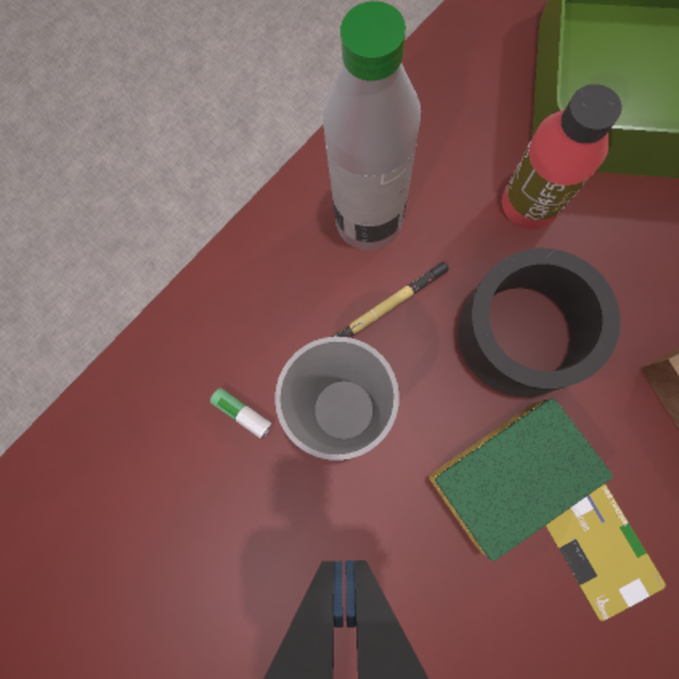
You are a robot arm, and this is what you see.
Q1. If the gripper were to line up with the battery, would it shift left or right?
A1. left

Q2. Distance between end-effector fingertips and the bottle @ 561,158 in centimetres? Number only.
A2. 29.3

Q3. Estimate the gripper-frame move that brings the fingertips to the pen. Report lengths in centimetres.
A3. 4.2 right, then 0.1 up, then 26.2 forward

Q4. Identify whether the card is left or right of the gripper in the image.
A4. right

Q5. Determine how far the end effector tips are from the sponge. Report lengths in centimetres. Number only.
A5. 22.3

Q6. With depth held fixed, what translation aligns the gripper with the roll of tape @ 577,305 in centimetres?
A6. 17.6 right, then 0.3 up

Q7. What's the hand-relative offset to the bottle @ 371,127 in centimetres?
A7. 1.7 right, then 11.4 up, then 18.7 forward

